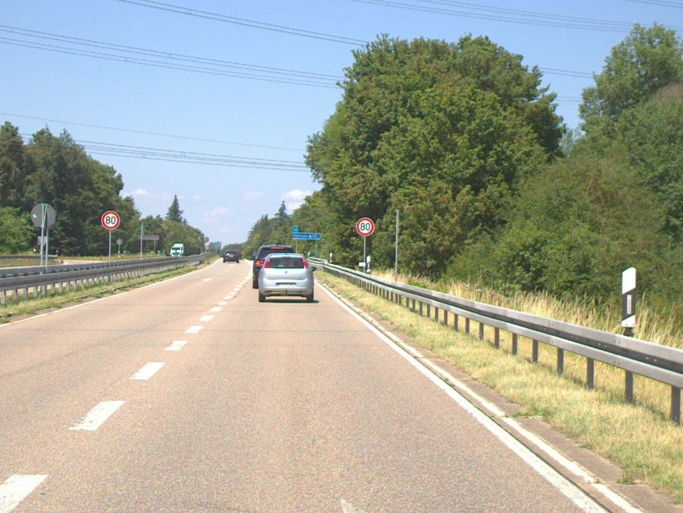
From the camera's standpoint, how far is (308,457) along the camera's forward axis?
13.3 metres

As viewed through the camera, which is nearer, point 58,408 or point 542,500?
point 542,500

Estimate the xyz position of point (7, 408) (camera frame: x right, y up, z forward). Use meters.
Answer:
(-3.20, -1.45, 17.05)

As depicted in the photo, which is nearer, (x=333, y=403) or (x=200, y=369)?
(x=333, y=403)

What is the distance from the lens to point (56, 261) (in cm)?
5426

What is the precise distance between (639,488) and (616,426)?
3357mm

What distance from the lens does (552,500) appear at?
440 inches

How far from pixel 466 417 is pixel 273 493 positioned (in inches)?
224

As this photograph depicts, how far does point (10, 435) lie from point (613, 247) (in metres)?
31.1

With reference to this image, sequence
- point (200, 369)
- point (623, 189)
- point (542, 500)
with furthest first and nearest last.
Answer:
point (623, 189)
point (200, 369)
point (542, 500)

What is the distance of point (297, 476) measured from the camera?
40.0 ft

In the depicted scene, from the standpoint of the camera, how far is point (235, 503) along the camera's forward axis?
1082 cm

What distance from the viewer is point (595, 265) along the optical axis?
44.6 meters

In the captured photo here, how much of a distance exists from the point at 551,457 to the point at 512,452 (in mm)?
546

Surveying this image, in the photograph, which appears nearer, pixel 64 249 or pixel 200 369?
pixel 200 369

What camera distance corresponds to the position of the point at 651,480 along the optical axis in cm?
1217

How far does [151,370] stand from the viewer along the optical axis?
890 inches

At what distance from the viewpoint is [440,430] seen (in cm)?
1554

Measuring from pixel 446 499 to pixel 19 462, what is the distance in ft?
11.5

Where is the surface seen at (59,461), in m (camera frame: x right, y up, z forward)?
(-2.08, -1.50, 13.12)

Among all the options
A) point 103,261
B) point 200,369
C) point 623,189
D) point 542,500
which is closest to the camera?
point 542,500

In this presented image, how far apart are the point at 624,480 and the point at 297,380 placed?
919cm

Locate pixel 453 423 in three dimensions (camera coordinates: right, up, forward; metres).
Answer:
(1.02, -1.51, 16.26)
